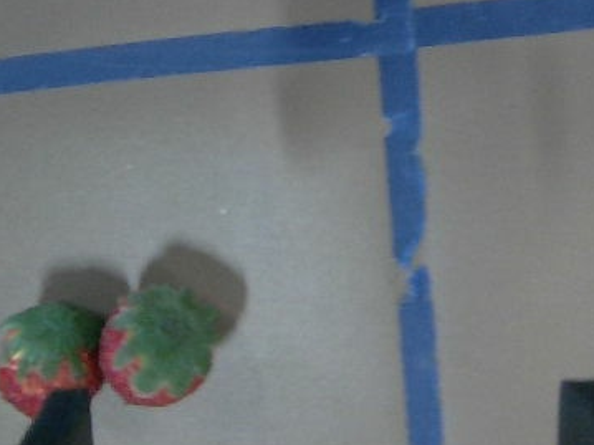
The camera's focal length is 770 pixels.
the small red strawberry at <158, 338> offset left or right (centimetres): 4 left
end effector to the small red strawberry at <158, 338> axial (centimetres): 4
